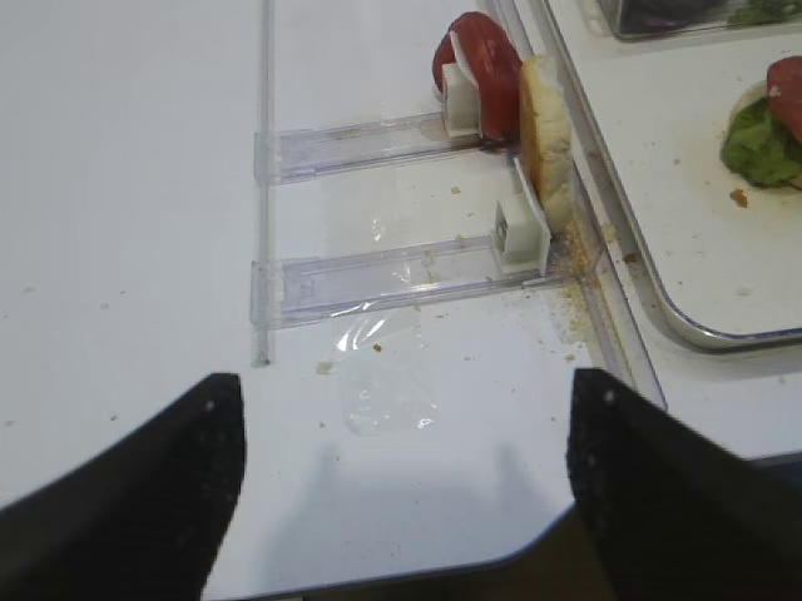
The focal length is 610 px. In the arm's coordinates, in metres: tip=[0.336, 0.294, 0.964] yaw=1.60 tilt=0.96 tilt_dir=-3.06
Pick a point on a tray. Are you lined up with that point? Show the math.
Tray: pixel (652, 288)
Where the gripper would land, going straight down: (428, 551)
Gap right in the picture: about 0.117 m
Gap up in the picture: about 0.120 m
Picture right, in the arm's axes = (cos(yaw), sin(yaw)) = (cos(1.60), sin(1.60)) = (-0.029, 1.000)
Picture up, in the arm's axes = (-sin(yaw), cos(yaw)) = (-1.000, -0.029)
Move = gap right * picture right + gap up * picture up = 0.117 * (-0.029, 1.000) + 0.120 * (-1.000, -0.029) = (-0.123, 0.114) m
Target = tip + move = (0.336, 0.294) + (-0.123, 0.114) = (0.213, 0.408) m
Distance to move = sqrt((-0.123)^2 + 0.114^2) = 0.168 m
Lined up (within 0.02 m)? 0.168 >= 0.02, so no
